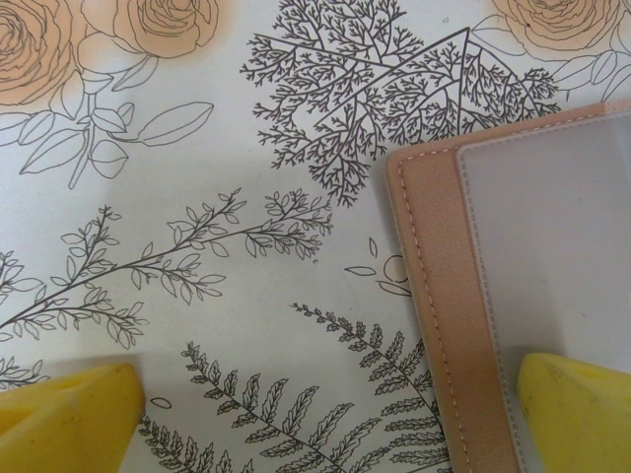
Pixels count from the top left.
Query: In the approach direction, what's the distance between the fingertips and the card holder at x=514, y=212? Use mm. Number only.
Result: 25
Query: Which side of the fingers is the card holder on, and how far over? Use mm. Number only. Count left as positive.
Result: -50
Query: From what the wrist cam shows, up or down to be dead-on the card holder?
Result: up
